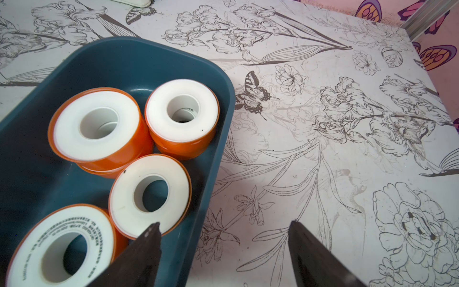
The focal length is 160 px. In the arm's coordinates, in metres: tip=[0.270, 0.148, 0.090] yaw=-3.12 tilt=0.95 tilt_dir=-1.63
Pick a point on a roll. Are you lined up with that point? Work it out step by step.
Roll: at (182, 108)
Where the gripper would land if lowered vertically: (216, 232)
Offset right in the picture ≈ -0.045 m
Offset up in the picture ≈ 0.112 m
Picture right, in the arm's axes = (cos(yaw), sin(yaw)) = (cos(-3.12), sin(-3.12)) = (-1.000, -0.022)
Picture up, in the arm's axes = (-sin(yaw), cos(yaw)) = (0.022, -1.000)
Move = offset right · picture right + offset up · picture up = -0.045 · (-1.000, -0.022) + 0.112 · (0.022, -1.000) = (0.047, -0.111) m
New position = tip + move = (0.270, 0.148) + (0.047, -0.111) = (0.317, 0.037) m
Distance to move = √(0.047² + (-0.111)²) = 0.121 m
Lined up (within 0.02 m)? 0.121 ≥ 0.02, so no
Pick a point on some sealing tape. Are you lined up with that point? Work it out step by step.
Sealing tape: at (156, 166)
Where the gripper would land if lowered vertically: (216, 232)
Offset right in the picture ≈ -0.063 m
Offset up in the picture ≈ 0.052 m
Picture right, in the arm's axes = (cos(yaw), sin(yaw)) = (cos(-3.12), sin(-3.12)) = (-1.000, -0.022)
Picture up, in the arm's axes = (-sin(yaw), cos(yaw)) = (0.022, -1.000)
Move = offset right · picture right + offset up · picture up = -0.063 · (-1.000, -0.022) + 0.052 · (0.022, -1.000) = (0.064, -0.051) m
New position = tip + move = (0.270, 0.148) + (0.064, -0.051) = (0.334, 0.097) m
Distance to move = √(0.064² + (-0.051)²) = 0.082 m
Lined up (within 0.02 m)? 0.082 ≥ 0.02, so no
